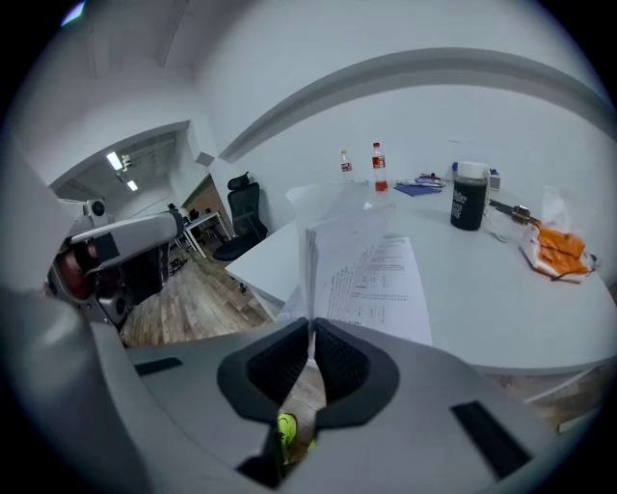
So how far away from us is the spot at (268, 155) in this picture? ~1348 mm
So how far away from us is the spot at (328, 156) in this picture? ~1034 mm
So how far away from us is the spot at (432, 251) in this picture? ~244 mm
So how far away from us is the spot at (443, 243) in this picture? ~251 mm
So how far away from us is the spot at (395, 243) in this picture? ~296 mm
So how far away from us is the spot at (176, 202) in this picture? ~4411 mm
